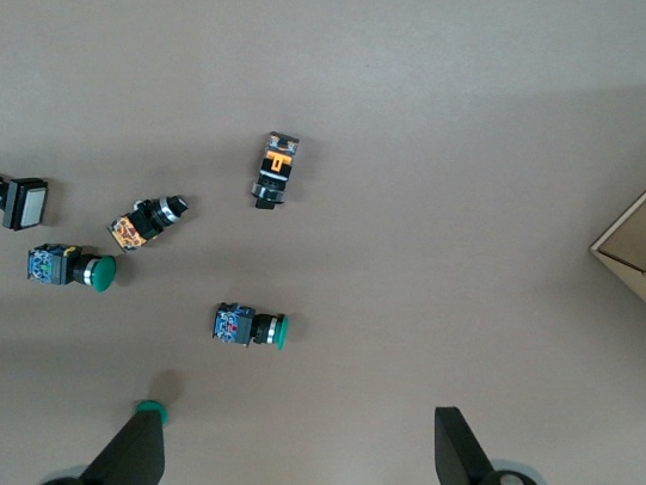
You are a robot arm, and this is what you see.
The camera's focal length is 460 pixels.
[request] From this vantage point, how far off is the green-capped pushbutton at pixel (x=248, y=326)? Answer in a sentence. Don't guess: give 'skip' if it isn't shown.
[reply] The green-capped pushbutton at pixel (x=248, y=326) sits about 0.500 m away.
[request] Find the depth of the spot at (x=445, y=183). Answer in a sentence.
[reply] The depth is 0.488 m.
